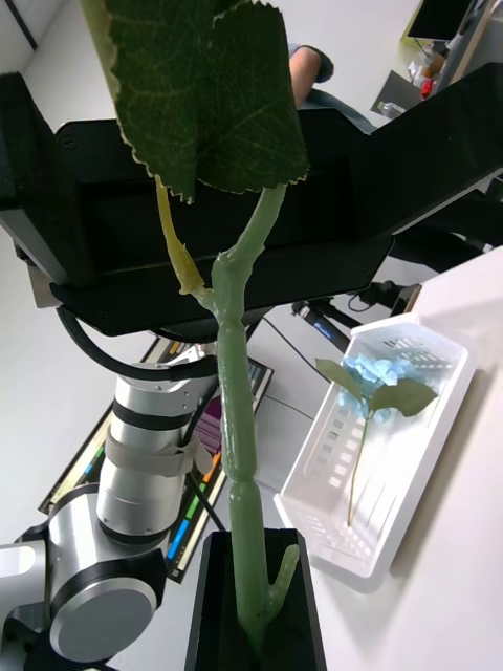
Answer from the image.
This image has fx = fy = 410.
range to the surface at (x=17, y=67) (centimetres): 243
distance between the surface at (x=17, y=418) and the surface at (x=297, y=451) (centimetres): 151
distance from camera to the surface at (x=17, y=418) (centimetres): 214
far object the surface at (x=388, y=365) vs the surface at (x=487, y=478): surface at (x=388, y=365)
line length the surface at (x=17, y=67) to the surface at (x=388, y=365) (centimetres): 289
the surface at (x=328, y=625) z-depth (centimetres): 62
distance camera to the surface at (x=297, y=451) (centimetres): 232
